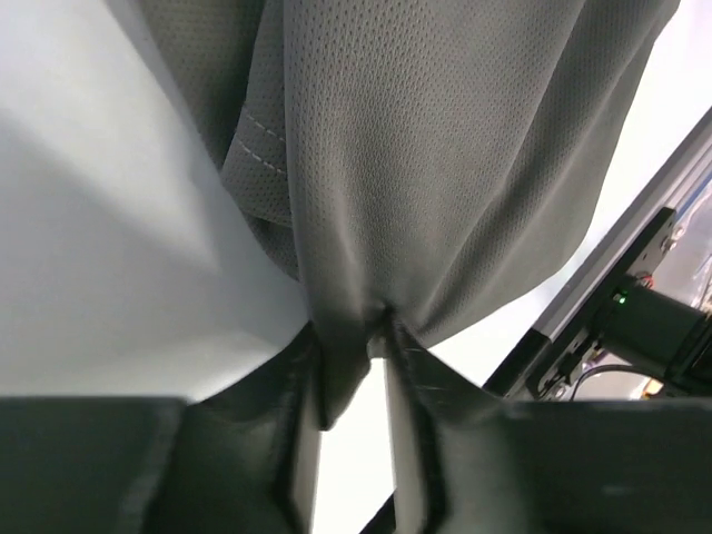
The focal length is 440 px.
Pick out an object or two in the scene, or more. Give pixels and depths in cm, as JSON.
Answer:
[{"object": "grey t-shirt", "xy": [445, 167], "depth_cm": 12.2}]

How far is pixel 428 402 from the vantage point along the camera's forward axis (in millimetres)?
75

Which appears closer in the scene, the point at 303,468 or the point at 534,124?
the point at 303,468

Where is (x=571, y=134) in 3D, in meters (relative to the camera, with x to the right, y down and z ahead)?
(0.067, -0.043, 0.136)

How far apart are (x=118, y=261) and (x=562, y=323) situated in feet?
1.055

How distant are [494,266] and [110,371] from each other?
12.5 centimetres

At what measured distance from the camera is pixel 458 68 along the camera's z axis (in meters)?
0.106

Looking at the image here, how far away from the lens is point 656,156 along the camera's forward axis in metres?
0.316

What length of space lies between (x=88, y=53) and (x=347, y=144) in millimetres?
55

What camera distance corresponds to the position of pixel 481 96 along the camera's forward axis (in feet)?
0.378

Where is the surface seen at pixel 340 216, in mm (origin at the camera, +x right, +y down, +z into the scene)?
(-5, -14, 109)

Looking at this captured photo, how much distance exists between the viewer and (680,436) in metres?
0.033

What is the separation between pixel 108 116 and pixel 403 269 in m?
0.085

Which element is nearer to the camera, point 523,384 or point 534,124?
point 534,124

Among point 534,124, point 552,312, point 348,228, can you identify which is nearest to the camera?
point 348,228

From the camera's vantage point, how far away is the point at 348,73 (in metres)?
0.090

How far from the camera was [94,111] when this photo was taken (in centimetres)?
8.9

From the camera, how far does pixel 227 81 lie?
0.100 metres
